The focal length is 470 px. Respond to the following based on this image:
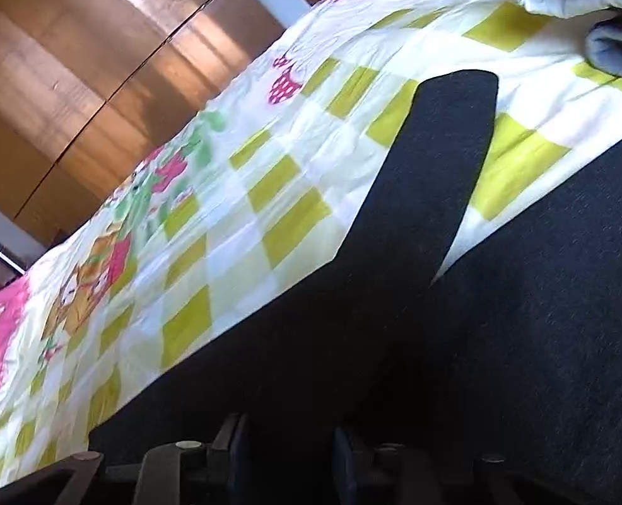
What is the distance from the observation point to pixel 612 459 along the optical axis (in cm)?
10.7

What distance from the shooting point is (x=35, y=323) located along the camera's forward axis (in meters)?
0.89

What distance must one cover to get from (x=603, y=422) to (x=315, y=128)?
1.183ft

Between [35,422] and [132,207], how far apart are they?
1.497ft

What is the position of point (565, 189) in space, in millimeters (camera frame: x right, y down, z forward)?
(109, -30, 181)

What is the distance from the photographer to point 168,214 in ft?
1.87

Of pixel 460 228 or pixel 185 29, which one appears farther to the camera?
pixel 185 29

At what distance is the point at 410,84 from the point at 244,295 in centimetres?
19.6

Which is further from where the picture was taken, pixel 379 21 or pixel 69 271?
pixel 69 271

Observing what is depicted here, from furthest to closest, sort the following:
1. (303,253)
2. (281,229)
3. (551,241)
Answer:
(281,229) → (303,253) → (551,241)

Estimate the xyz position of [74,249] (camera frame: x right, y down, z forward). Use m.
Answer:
(-0.595, -0.021, 1.081)

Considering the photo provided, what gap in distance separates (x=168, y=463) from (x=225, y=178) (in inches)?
18.23

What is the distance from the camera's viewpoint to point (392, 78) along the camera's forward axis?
0.36 m

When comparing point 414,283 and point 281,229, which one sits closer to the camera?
point 414,283

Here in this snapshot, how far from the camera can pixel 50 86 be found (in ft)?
6.26

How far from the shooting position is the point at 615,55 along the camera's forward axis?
205 millimetres

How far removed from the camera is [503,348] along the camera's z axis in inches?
5.67

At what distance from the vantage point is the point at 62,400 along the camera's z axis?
45.6cm

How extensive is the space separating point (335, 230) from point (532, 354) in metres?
0.17

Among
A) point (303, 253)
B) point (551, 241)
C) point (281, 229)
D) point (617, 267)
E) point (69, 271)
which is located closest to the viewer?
point (617, 267)

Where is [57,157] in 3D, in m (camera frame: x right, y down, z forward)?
(-1.249, -0.507, 2.070)

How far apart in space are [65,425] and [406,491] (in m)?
0.44

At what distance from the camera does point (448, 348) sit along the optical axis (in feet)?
0.51
